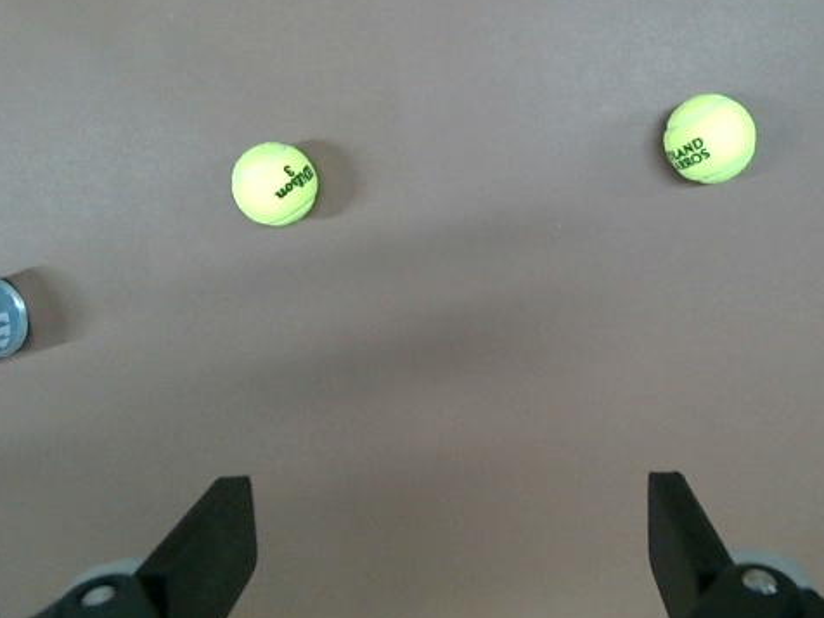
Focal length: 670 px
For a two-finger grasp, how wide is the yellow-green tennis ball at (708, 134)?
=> 2.7in
